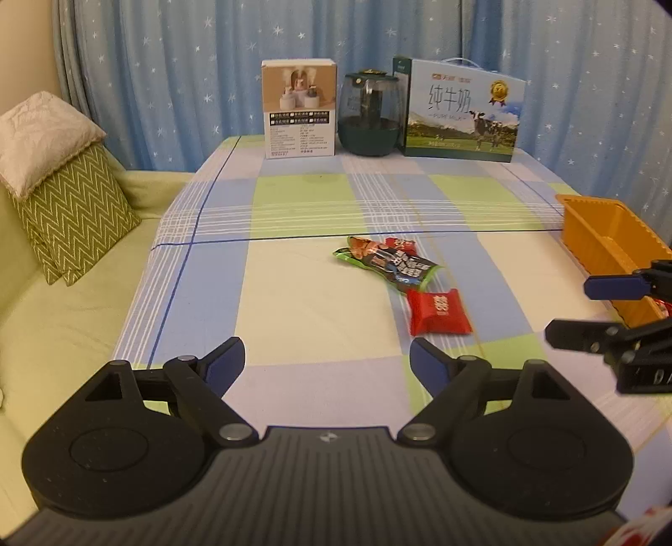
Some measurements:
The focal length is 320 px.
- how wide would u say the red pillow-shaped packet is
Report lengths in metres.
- roughly 0.037 m
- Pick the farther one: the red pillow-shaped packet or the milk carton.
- the milk carton
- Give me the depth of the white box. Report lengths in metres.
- roughly 0.519 m
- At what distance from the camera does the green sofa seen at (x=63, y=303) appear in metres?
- roughly 0.695 m
